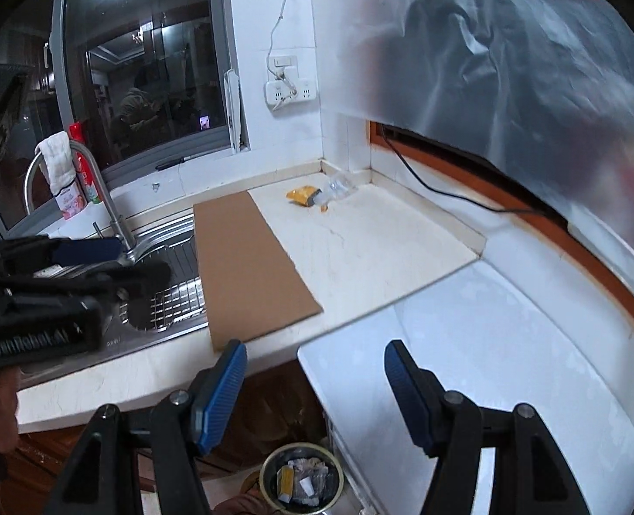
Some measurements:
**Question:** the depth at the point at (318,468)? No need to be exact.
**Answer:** around 0.62 m

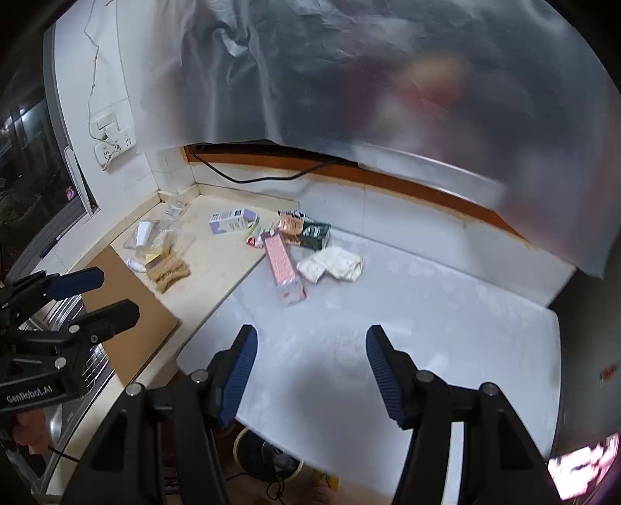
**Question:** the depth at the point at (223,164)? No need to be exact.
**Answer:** around 0.53 m

